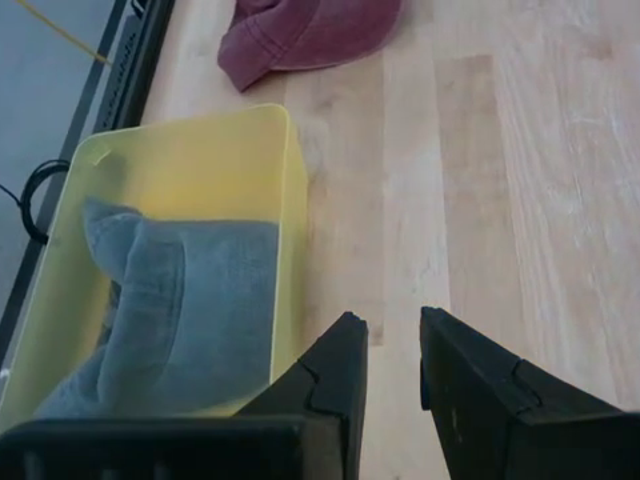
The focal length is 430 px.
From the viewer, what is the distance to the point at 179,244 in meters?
0.32

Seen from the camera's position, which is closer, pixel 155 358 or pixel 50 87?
pixel 155 358

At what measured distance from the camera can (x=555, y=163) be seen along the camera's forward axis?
30.9cm

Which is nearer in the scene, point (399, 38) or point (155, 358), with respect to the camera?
point (155, 358)

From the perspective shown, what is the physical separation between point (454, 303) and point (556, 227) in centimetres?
9.0

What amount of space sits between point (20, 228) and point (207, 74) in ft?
5.27

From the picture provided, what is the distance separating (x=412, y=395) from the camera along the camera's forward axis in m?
0.27

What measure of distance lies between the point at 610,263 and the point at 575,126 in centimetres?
11.2

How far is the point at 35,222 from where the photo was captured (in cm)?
137.5

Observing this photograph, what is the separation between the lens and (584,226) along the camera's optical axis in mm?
285

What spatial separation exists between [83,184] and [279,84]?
196mm

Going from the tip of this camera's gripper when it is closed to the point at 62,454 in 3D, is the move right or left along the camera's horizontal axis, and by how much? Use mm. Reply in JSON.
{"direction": "left", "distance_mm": 39}

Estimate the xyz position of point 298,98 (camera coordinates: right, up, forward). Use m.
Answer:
(-0.020, 0.132, 0.406)

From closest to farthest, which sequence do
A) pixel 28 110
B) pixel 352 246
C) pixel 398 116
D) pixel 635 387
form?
pixel 635 387 → pixel 352 246 → pixel 398 116 → pixel 28 110

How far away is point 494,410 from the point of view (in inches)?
2.45

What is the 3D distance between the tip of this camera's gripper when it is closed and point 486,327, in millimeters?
197

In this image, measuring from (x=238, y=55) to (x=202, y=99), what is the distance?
0.06 metres

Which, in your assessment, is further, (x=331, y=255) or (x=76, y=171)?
(x=76, y=171)

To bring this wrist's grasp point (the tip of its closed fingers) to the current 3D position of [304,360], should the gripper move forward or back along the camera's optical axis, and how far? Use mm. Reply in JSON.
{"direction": "back", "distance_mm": 32}

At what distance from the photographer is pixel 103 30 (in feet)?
6.88

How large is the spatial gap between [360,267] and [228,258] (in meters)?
0.10

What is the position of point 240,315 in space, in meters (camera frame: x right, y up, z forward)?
(-0.053, -0.051, 0.296)

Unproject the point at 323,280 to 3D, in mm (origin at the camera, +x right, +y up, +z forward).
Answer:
(3, -31, 324)

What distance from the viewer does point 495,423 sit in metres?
0.06

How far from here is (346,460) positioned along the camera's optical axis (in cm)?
6.4

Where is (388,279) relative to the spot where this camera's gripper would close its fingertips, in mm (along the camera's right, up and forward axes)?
(33, -8, 202)

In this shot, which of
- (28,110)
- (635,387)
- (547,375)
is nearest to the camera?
(547,375)
